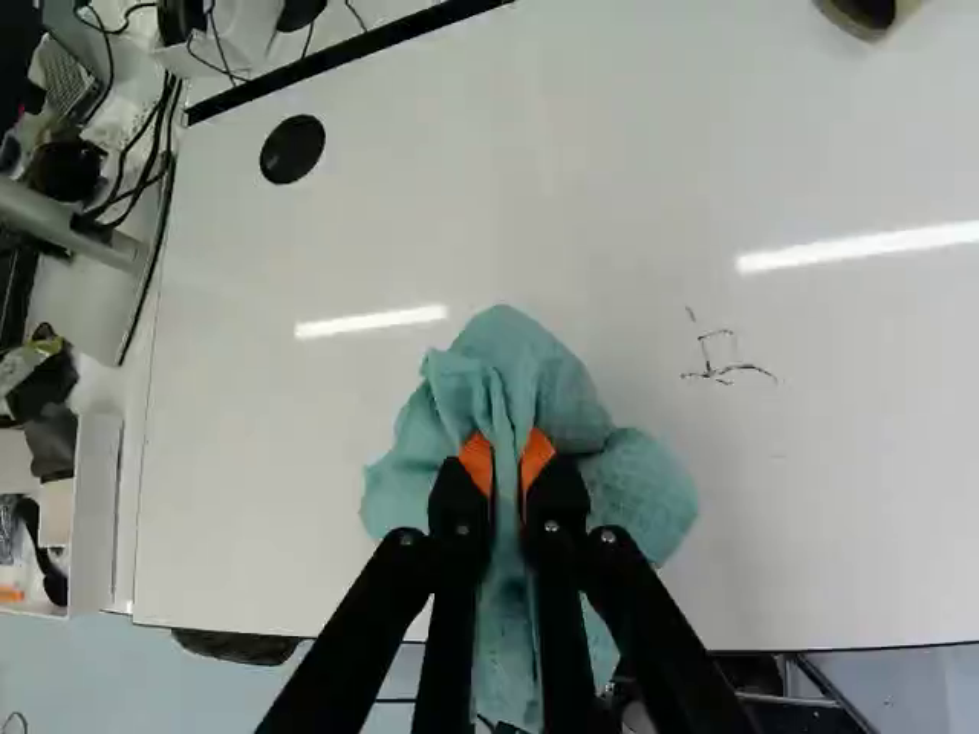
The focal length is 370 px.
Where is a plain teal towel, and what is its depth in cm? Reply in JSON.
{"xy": [508, 378], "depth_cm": 14.6}
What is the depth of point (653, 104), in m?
0.315
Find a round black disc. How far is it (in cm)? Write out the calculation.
Location: (294, 146)
Edge pixels: (265, 177), (319, 122)
Size in the image = √((319 − 265)² + (177 − 122)²) = 77 px
True size ≈ 8.8 cm
Depth = focal length × true size ÷ size in the image = 370 × 8.8 ÷ 77 = 42.3 cm
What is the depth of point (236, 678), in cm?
108.6
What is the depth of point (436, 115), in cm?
37.4
